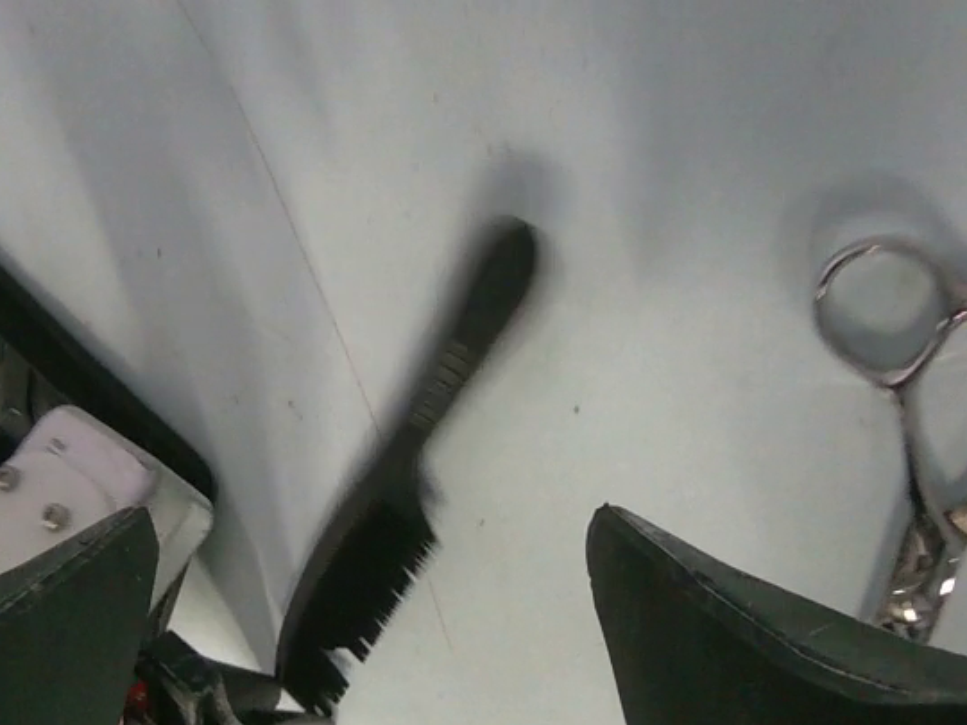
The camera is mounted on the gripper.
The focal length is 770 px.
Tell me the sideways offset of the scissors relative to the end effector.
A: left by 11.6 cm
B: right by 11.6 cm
B

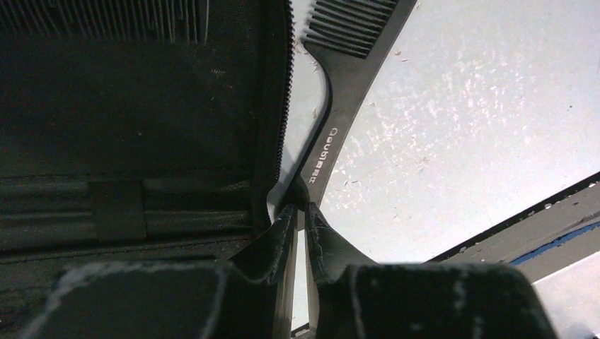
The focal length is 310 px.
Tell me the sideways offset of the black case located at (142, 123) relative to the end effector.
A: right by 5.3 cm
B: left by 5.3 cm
B

